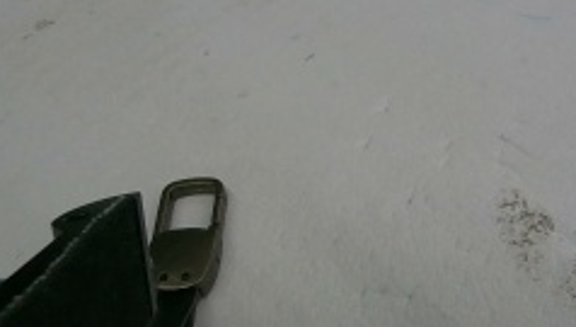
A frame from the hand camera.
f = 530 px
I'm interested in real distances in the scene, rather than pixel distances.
What's the length of the vector from the point at (61,110) to the point at (407,204)? Tell me briefly. Answer: Just about 13.9 cm.
From the camera, how far is the point at (407,204)? Tell me briefly. Answer: Around 16.8 cm.
Tell me the distance from the camera to the point at (376,214). Tell me briefly. Answer: Depth: 16.8 cm.
how far apart the point at (463,241) and the point at (107,320)
Tell me briefly. Answer: Estimated: 11.1 cm.
Which is closer to the camera if you compare the point at (521,182) and the point at (107,320)? Tell me briefly. Answer: The point at (107,320) is closer to the camera.
